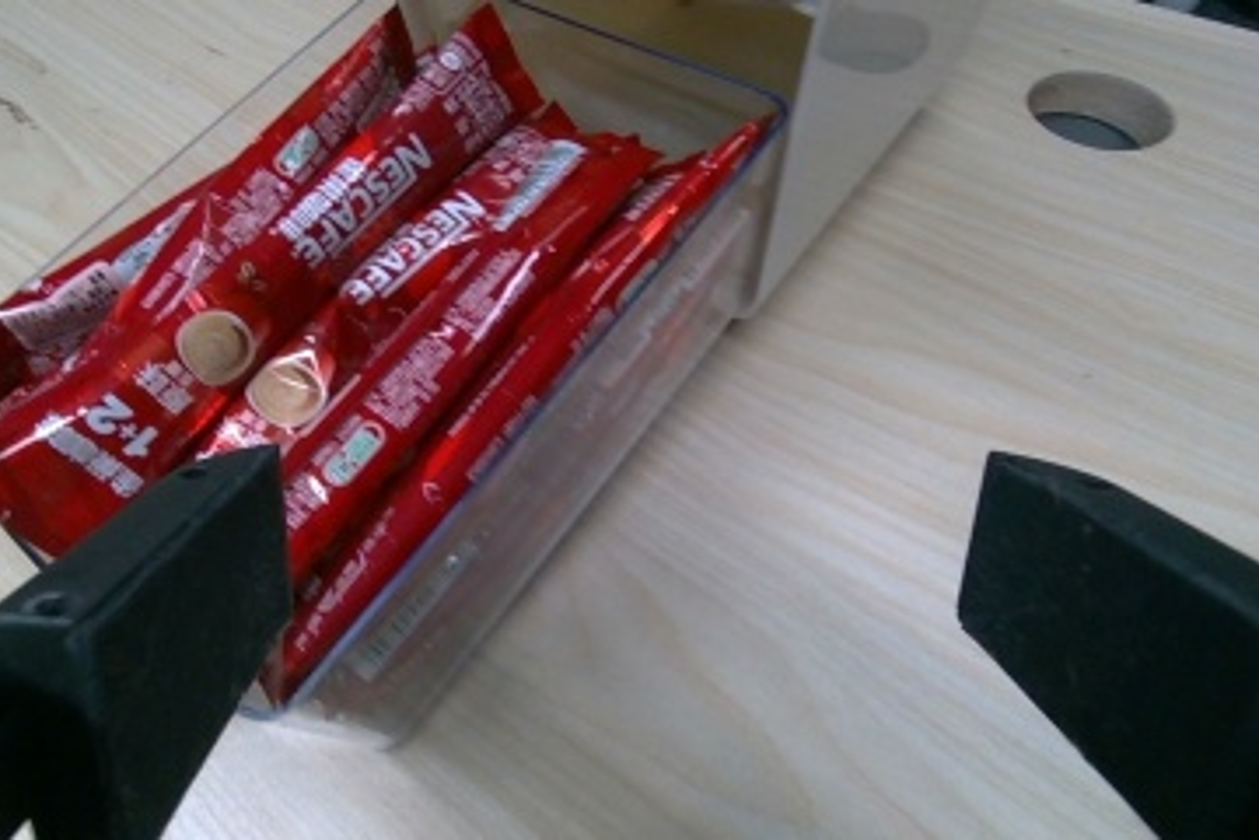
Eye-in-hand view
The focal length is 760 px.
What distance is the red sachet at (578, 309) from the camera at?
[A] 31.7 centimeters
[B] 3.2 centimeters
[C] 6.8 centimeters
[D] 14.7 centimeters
D

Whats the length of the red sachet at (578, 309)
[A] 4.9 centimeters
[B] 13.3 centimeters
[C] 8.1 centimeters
B

